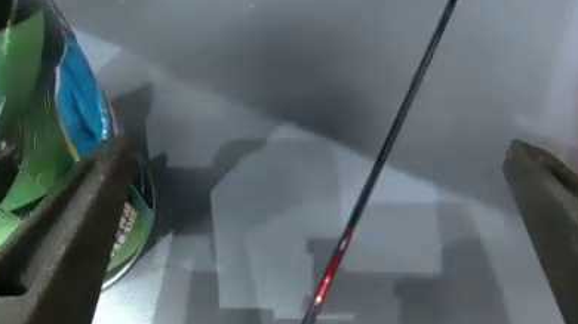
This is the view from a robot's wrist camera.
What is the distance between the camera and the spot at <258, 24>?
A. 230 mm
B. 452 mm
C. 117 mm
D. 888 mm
A.
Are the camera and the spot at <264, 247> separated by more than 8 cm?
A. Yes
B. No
A.
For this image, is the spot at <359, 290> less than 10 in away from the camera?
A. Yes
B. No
A.
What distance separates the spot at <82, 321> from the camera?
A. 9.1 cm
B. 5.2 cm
A.
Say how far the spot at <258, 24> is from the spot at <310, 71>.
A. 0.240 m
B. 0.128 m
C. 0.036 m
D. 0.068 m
C.
